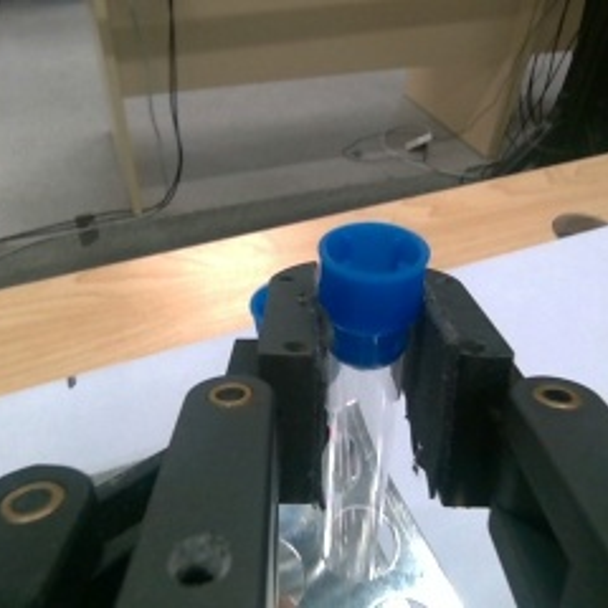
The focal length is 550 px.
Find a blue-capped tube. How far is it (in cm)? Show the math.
Location: (373, 254)
Edges: (374, 224), (374, 573)
Span in the image = 573 - 224 = 349 px
True span ≈ 6.7 cm
Distance from the camera = focal length · true span / span in the image = 550 · 6.7 / 349 = 10.6 cm
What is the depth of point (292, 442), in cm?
8.2
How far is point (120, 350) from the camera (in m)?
0.294
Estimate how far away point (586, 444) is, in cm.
6.3
